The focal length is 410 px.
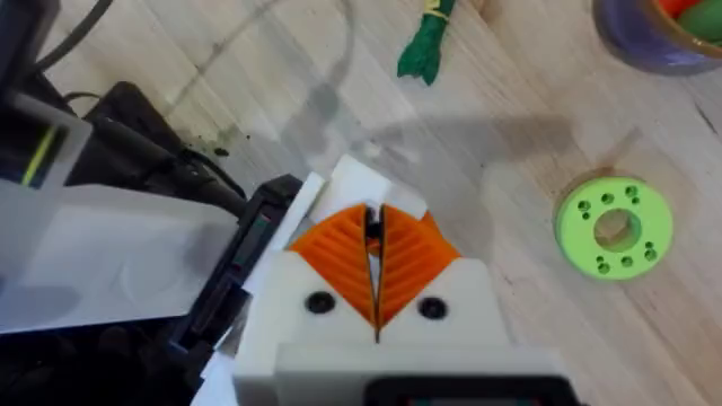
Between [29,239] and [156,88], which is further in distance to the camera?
[156,88]

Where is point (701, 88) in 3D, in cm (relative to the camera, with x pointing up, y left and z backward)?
(9.0, -27.6, -33.9)

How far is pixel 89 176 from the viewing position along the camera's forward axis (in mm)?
202

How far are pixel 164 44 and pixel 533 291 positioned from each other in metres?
0.418

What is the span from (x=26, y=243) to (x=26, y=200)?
1.7cm

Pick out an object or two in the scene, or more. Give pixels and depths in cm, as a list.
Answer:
- vegetable (426, 45): 33.9 cm
- bucket (661, 27): 25.9 cm

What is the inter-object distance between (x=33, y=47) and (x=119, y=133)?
125 millimetres

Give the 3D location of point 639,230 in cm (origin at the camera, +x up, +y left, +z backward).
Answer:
(-2.8, -23.0, -34.7)

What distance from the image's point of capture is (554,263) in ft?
1.239

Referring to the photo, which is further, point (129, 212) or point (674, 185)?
point (674, 185)

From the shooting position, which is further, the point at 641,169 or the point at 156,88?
the point at 156,88

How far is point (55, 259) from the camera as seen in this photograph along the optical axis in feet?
0.464

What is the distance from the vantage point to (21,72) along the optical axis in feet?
0.344

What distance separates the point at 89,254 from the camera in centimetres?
15.0

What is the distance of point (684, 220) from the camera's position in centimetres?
35.7

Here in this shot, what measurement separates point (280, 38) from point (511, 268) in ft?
0.985

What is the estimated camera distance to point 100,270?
156 mm

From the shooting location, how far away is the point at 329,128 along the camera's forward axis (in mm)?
384
